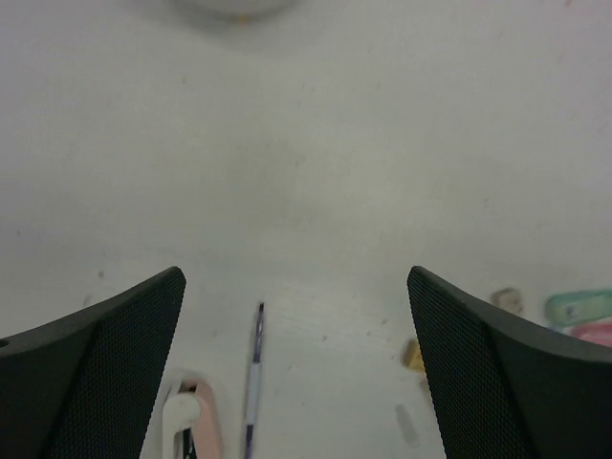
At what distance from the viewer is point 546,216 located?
320mm

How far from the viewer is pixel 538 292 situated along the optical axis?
1.059ft

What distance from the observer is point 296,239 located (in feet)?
0.948

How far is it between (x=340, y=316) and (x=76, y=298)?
0.197 metres

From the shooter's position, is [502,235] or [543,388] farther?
[502,235]

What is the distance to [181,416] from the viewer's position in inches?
10.13

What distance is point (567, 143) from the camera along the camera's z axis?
31.9 cm

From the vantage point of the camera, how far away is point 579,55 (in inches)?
12.44

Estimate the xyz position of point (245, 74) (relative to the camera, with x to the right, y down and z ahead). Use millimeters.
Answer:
(-50, -118, 276)

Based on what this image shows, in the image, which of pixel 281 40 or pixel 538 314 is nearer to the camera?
pixel 281 40

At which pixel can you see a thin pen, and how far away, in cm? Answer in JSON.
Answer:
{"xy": [253, 372], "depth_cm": 28.7}

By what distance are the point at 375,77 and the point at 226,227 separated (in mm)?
164

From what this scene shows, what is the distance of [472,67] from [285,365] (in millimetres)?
285

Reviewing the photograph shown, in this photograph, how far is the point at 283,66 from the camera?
280 mm

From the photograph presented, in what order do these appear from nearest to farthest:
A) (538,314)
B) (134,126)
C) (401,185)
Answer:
(134,126) < (401,185) < (538,314)

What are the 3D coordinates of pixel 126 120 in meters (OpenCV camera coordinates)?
(-0.133, -0.081, 0.266)

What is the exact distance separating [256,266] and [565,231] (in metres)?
0.269

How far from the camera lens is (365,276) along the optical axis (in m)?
0.299
